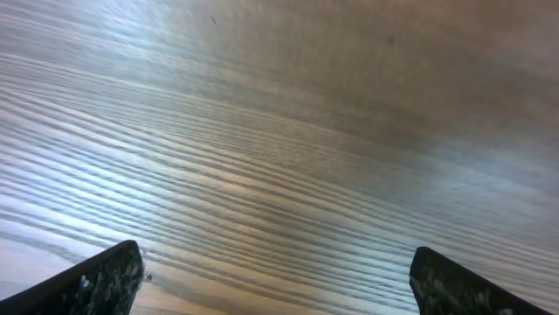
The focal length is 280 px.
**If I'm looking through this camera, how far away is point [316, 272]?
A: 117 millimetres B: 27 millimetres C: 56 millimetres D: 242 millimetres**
D

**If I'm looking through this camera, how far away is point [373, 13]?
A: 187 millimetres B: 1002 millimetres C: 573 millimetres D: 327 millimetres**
A

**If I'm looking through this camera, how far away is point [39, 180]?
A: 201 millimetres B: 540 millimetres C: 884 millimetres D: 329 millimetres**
A

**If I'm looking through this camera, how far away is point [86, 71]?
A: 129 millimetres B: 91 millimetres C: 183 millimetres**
C

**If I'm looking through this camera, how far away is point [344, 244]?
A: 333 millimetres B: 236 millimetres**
B

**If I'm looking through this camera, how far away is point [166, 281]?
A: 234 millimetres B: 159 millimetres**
A

